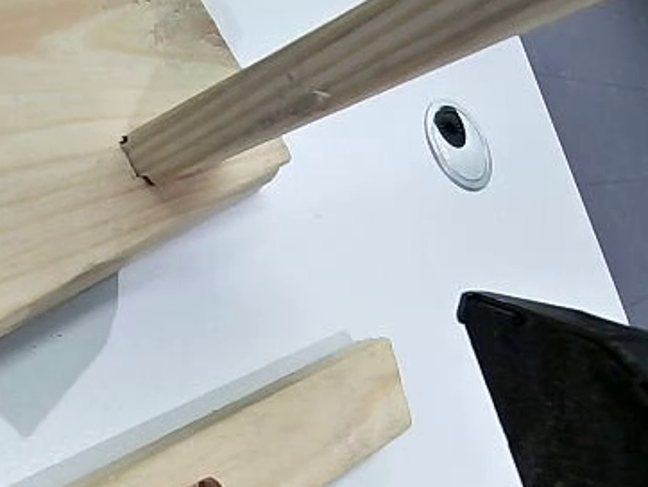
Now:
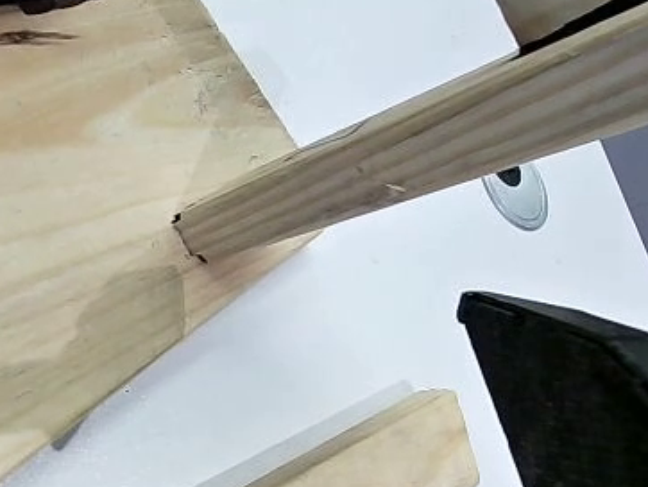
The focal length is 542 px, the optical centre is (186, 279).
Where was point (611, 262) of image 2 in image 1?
[552, 223]
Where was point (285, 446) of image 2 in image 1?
[223, 391]
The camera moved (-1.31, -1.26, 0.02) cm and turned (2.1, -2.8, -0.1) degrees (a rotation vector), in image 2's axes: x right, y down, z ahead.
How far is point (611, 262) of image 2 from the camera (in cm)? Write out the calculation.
Same point in image 1: (552, 223)
Lens distortion: small
With the camera's turn undone = (552, 223) rotated by (-2.1, 2.8, 0.1) degrees = (591, 242)
Shift in x = 591 - 611 = -20 px
Pixels from centre = 591 - 186 = 405 px
Depth = (focal length · move right - pixels from centre · move ahead) / shift = (542 · (-1.31) - 405 · 0.02) / (-20) = (-710.02 - 8.1) / (-20) = -718.12 / (-20) = 35.9 cm
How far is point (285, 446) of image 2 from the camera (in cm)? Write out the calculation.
Same point in image 1: (223, 391)
Lens distortion: small
With the camera's turn undone = (223, 391) rotated by (-2.1, 2.8, 0.1) degrees = (250, 413)
Shift in x = 250 - 285 = -35 px
Pixels from centre = 250 - 186 = 64 px
Depth = (focal length · move right - pixels from centre · move ahead) / shift = (542 · (-1.31) - 64 · 0.02) / (-35) = (-710.02 - 1.28) / (-35) = -711.3 / (-35) = 20.3 cm
